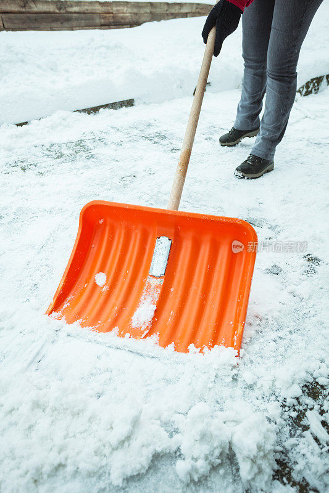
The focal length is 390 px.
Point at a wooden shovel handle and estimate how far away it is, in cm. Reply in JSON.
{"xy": [191, 125], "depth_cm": 122.0}
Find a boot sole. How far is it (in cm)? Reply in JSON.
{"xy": [240, 138], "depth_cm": 197.2}
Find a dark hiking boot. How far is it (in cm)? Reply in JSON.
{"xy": [236, 136], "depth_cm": 195.1}
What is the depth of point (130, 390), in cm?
87.0
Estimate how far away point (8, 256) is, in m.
1.24
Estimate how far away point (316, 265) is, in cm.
121.4
